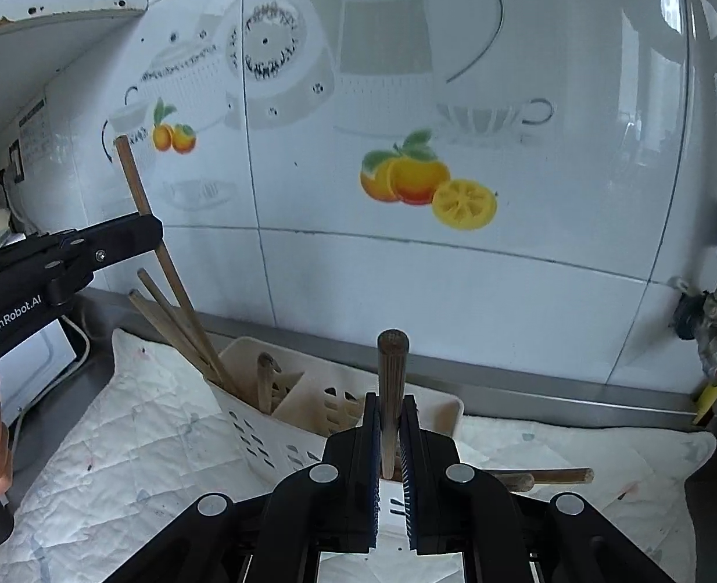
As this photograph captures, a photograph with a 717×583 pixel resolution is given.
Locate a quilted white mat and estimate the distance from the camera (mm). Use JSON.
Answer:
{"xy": [113, 467], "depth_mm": 318}

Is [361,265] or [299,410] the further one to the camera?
[361,265]

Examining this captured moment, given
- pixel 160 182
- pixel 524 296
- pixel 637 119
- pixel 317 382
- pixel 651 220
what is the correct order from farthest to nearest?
pixel 160 182, pixel 317 382, pixel 524 296, pixel 651 220, pixel 637 119

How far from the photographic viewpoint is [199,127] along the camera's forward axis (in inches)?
10.92

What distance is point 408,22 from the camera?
0.187 meters

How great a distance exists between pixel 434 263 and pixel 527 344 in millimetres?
106

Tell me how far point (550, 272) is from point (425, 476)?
0.213m

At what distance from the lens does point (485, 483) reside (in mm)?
70

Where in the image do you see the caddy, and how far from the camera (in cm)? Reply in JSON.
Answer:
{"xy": [282, 443], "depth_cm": 24.2}

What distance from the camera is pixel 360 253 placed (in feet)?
0.948

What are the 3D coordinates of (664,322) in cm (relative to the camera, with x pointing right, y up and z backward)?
(25.2, -2.1, -21.5)

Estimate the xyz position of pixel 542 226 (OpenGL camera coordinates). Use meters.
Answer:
(0.128, 0.047, -0.225)

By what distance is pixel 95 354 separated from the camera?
524 mm

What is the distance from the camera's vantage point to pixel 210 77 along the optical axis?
0.250 metres

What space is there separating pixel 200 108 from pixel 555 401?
40.4cm

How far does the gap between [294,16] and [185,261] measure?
0.274 metres

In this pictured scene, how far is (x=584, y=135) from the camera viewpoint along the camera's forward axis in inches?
7.22

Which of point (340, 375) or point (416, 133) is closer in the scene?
point (416, 133)

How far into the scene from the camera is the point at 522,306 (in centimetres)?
26.0
